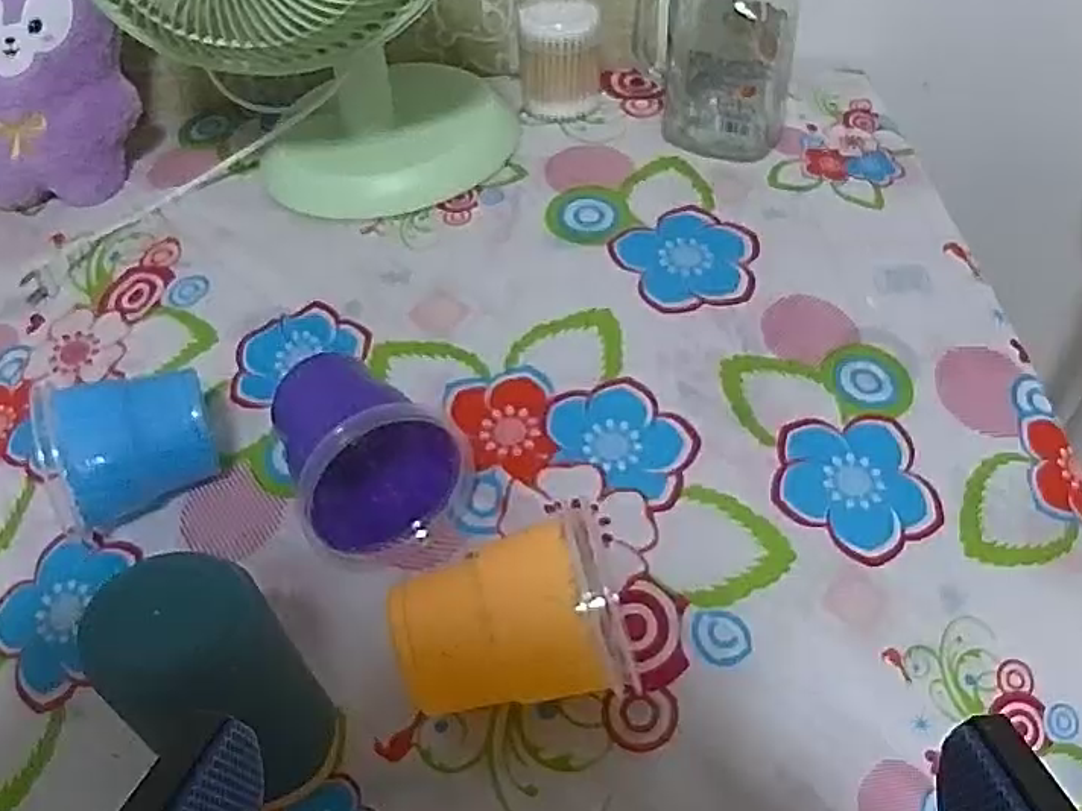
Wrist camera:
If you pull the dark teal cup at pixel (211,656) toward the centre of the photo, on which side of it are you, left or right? Right.
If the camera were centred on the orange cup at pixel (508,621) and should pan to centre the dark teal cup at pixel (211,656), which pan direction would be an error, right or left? Right.
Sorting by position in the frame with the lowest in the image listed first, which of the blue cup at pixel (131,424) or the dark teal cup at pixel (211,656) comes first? The dark teal cup.
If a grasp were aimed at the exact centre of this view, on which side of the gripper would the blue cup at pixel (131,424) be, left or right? Left.
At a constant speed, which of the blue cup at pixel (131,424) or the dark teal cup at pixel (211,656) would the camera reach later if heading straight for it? The blue cup.
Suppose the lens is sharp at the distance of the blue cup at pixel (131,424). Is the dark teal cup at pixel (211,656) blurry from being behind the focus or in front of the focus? In front of the focus.
